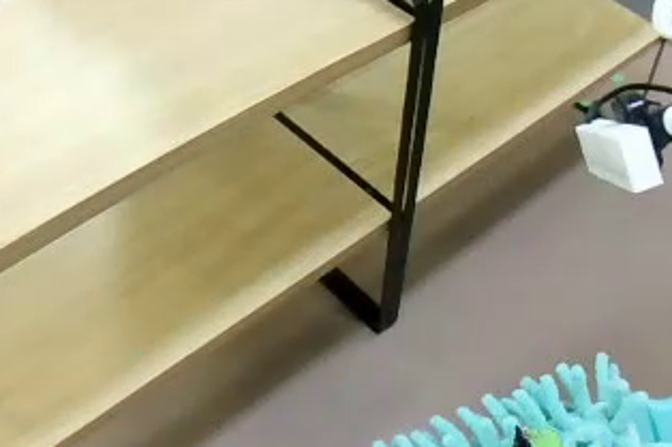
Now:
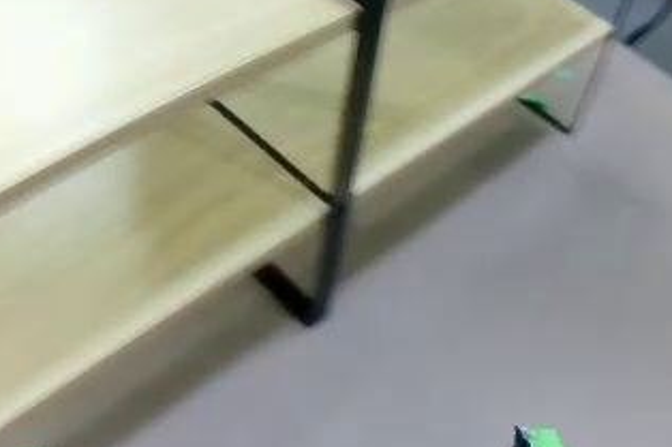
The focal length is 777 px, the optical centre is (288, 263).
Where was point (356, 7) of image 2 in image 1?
[411, 20]
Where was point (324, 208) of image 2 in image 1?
[387, 216]
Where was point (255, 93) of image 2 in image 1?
[317, 104]
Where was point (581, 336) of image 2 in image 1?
[641, 338]
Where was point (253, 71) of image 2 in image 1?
[312, 86]
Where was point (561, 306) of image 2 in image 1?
[622, 308]
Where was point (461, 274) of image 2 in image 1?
[523, 279]
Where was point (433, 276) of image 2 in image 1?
[495, 281]
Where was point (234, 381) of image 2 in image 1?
[302, 386]
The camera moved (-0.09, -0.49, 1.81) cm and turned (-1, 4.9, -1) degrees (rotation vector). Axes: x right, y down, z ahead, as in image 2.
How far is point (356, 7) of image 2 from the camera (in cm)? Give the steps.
Same point in image 1: (411, 20)
Lens distortion: too large to triangulate
Depth ≈ 41.7 cm
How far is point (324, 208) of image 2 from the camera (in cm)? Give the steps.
Same point in image 1: (387, 216)
Lens distortion: small
With the camera's turn undone = (387, 216) rotated by (1, -4.9, 1) degrees = (321, 204)
Disparity in y = 204 - 208 = -4 px, too small to triangulate
Depth ≈ 56.7 cm
